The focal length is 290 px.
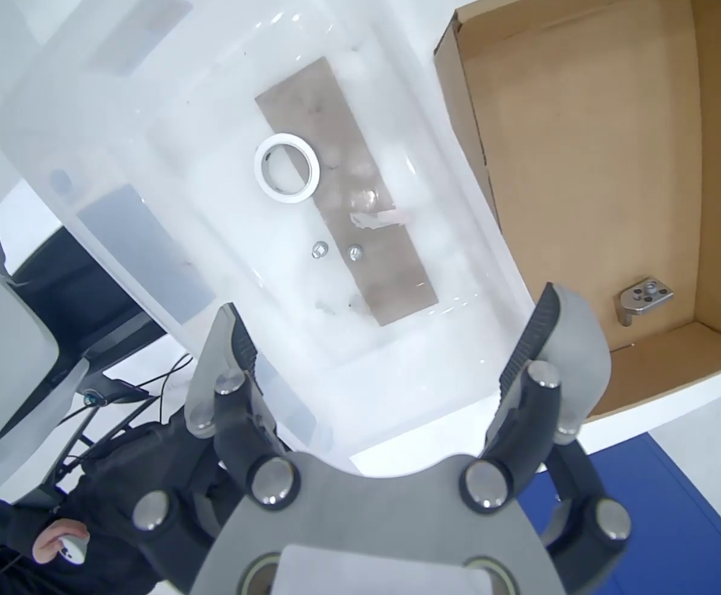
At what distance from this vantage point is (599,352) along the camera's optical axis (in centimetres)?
8.1

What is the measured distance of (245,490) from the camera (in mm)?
65

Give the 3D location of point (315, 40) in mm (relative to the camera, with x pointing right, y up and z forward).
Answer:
(-30, 178, 188)

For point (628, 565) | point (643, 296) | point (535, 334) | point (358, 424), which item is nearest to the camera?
point (535, 334)

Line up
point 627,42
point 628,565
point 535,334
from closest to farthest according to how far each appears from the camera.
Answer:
point 535,334, point 627,42, point 628,565

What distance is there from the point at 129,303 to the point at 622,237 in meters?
0.88

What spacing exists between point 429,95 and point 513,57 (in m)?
0.06

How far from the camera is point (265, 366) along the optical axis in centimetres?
30.9

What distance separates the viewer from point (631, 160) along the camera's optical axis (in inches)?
8.20

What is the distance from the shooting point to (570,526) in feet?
0.21

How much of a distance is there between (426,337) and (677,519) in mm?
926

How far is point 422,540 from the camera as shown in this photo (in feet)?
0.17

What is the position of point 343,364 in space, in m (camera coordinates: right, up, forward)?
(-0.013, -0.070, 0.308)

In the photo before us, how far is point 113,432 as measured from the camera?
0.84 m

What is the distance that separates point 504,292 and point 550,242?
0.190ft

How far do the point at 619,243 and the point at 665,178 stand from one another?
0.205ft

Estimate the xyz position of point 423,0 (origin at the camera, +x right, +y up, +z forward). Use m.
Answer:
(0.043, 0.200, 0.175)

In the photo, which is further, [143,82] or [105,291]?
[105,291]

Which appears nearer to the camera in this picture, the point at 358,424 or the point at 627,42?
the point at 627,42

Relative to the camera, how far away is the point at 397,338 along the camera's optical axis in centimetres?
29.1

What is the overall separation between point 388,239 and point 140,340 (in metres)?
0.75

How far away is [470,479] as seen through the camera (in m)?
0.06
